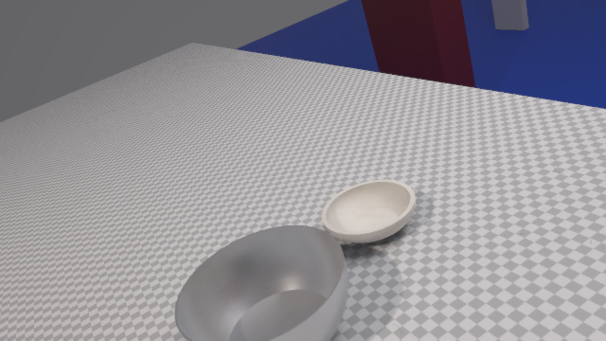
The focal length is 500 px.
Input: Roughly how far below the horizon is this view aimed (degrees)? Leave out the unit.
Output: 25
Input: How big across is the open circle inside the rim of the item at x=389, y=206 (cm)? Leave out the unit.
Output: 7.6
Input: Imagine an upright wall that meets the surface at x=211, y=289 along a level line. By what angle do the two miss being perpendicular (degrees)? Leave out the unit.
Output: 73
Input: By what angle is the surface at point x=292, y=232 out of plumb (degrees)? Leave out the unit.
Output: 4
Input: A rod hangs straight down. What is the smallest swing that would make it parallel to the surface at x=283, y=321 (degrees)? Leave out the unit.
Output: 90
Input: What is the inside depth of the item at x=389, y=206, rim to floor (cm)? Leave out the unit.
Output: 1.9
